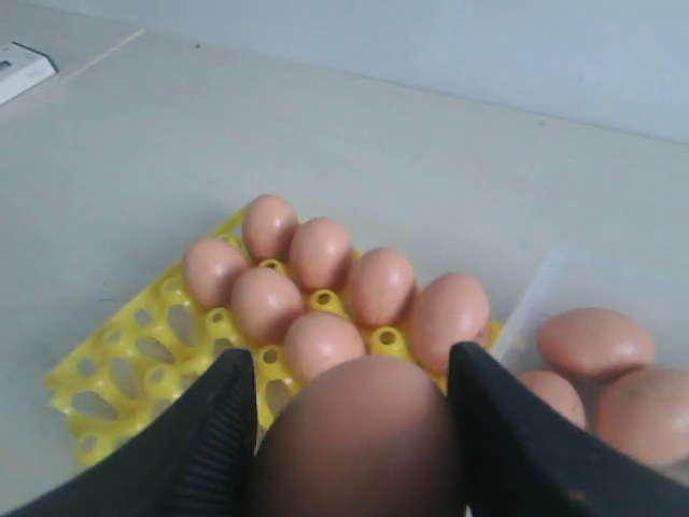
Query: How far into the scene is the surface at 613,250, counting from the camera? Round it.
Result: 15 inches
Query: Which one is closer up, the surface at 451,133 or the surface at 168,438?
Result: The surface at 168,438
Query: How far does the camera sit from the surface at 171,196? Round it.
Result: 20 inches
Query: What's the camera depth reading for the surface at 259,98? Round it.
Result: 23 inches
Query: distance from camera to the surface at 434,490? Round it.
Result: 4 inches
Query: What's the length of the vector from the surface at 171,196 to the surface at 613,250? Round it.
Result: 15 inches
